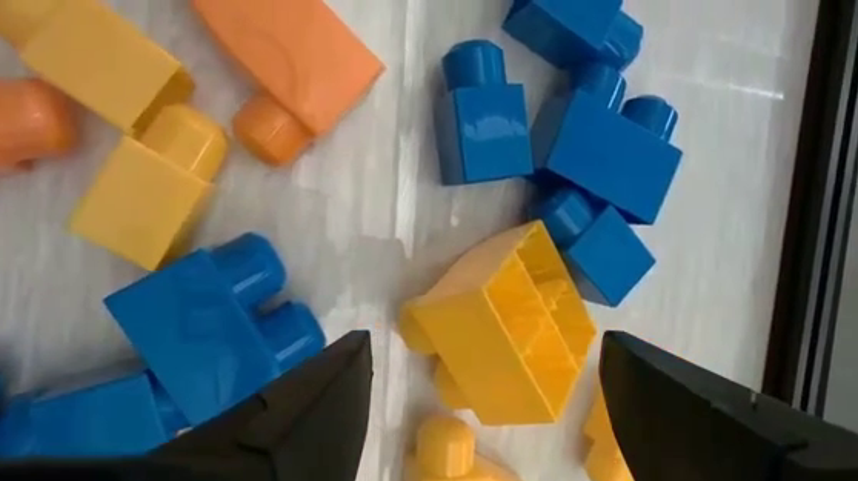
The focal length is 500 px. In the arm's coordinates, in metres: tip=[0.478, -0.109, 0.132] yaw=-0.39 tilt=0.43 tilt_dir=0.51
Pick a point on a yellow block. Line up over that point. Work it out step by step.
Yellow block: at (509, 332)
Where the gripper would land: (383, 309)
Error right in the picture ≈ 0.040 m
Error up in the picture ≈ -0.005 m
Picture right, in the arm's axes = (cos(yaw), sin(yaw)) = (cos(-0.39), sin(-0.39)) = (0.925, -0.380)
Picture up, in the arm's axes = (-sin(yaw), cos(yaw)) = (0.380, 0.925)
Move = error right × picture right + error up × picture up = 0.040 × (0.925, -0.380) + (-0.005) × (0.380, 0.925) = (0.035, -0.020) m
Target = tip + move = (0.478, -0.109) + (0.035, -0.020) = (0.513, -0.129) m
Length of the move = √(0.035² + (-0.020)²) = 0.040 m
Lined up before moving (within 0.02 m)? 0.040 ≥ 0.02, so no
